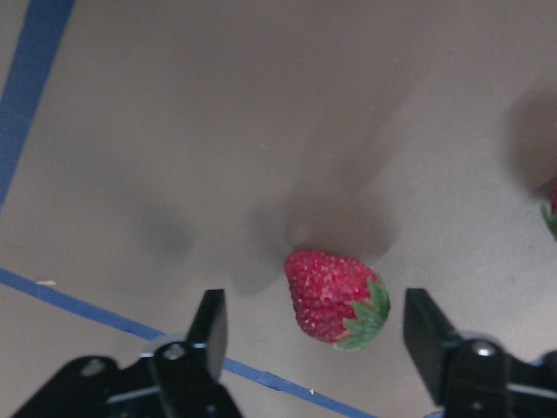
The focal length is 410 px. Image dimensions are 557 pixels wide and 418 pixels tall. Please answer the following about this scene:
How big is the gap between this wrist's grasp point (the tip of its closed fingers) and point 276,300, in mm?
19

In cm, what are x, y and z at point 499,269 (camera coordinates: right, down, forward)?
(8.2, 2.4, 15.6)

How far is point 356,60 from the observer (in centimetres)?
11.0

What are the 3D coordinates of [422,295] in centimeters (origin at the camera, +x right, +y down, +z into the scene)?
(4.8, 3.1, 14.2)

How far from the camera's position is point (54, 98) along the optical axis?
0.12 metres

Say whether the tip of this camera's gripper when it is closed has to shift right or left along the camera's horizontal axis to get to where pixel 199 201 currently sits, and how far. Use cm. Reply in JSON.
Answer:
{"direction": "left", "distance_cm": 4.1}

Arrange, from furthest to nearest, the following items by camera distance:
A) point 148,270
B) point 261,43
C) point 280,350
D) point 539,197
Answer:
point 280,350, point 148,270, point 539,197, point 261,43

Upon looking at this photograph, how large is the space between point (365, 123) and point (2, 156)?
116mm

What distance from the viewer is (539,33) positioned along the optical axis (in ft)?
0.34

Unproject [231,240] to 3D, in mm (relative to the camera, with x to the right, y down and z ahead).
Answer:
(-20, 12, 151)

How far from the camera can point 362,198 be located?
137 millimetres

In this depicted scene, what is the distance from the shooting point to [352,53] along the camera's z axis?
109mm

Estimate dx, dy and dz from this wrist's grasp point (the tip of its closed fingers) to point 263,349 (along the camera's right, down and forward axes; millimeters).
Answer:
(-22, 28, 32)

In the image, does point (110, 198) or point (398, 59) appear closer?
point (398, 59)

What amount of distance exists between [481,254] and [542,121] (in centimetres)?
5.3

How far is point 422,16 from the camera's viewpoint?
0.338ft

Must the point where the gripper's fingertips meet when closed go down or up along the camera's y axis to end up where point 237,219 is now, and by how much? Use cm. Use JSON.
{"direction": "up", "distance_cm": 3.5}

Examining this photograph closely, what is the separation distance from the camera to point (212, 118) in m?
0.12

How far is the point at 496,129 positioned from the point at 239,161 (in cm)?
7.8

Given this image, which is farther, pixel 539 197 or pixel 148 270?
pixel 148 270

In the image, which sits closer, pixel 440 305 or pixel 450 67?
pixel 450 67

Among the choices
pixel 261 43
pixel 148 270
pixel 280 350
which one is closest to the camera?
pixel 261 43

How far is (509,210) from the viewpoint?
13.9 centimetres

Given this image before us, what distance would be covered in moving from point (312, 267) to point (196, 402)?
0.234 feet

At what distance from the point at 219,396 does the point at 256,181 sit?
0.07 metres

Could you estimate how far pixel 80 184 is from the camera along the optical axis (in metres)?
0.14

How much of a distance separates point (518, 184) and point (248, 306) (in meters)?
0.11
